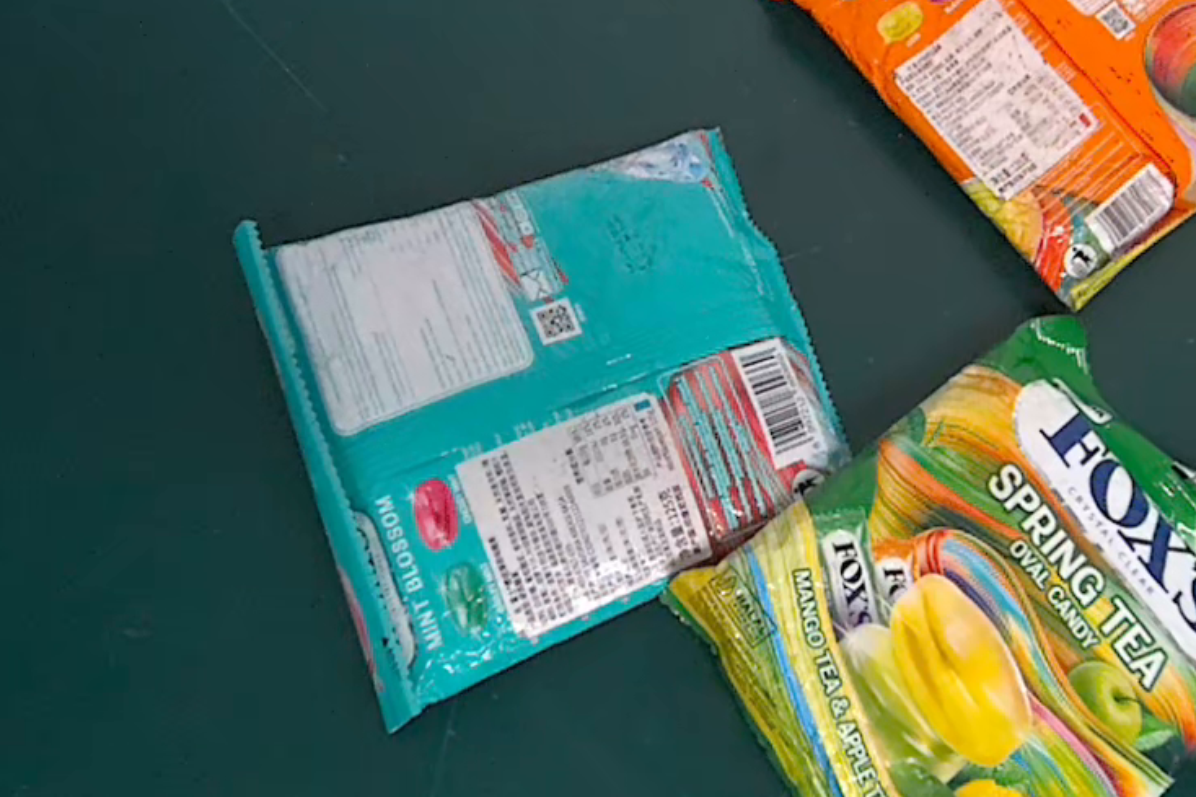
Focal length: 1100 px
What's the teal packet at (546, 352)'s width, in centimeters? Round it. 15 centimeters.
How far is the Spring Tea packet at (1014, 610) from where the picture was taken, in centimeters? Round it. 32 centimeters.
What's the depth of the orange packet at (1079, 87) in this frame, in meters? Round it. 0.38 meters.
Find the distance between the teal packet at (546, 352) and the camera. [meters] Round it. 0.31 meters.
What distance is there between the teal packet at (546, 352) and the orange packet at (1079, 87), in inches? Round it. 8 inches.
